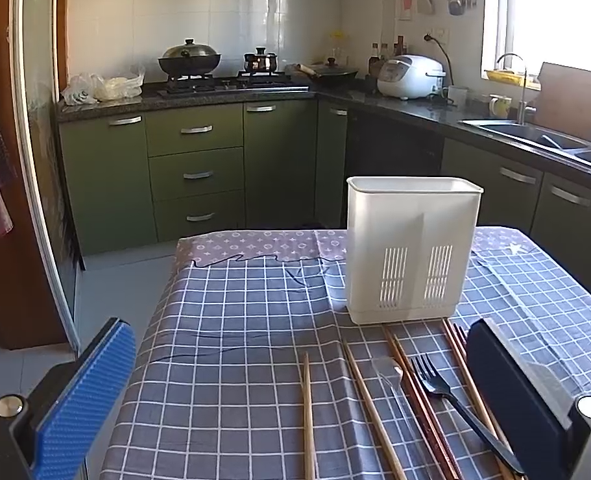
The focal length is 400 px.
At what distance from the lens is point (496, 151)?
1.055 meters

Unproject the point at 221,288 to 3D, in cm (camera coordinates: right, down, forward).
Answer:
(-9.7, 6.4, 51.7)

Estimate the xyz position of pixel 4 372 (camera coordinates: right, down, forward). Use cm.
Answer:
(-108.8, 51.8, 114.7)

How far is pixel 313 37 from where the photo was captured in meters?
2.326

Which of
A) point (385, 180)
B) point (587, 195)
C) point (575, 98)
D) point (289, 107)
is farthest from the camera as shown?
point (289, 107)

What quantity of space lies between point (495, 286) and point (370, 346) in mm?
228

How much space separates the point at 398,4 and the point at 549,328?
2113 millimetres

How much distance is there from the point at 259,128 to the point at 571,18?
5.127 feet

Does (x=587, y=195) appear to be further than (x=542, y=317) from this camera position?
Yes

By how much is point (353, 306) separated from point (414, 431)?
0.534 feet

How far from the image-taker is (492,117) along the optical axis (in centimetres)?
143.9

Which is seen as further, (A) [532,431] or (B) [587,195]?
(B) [587,195]

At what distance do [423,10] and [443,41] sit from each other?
232 mm

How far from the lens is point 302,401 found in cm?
35.1

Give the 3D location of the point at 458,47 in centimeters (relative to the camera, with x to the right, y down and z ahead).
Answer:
(81.0, -93.7, 168.6)

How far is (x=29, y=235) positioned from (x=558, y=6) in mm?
2247

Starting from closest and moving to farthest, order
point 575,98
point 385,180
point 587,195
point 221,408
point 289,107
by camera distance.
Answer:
point 221,408, point 385,180, point 587,195, point 575,98, point 289,107

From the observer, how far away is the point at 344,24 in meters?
2.312

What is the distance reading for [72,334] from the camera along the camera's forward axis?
1296 mm

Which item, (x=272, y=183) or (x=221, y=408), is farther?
(x=272, y=183)

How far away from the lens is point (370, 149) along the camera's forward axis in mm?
1640

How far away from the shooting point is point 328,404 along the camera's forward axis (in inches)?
13.63

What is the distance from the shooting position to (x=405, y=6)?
1.896 metres
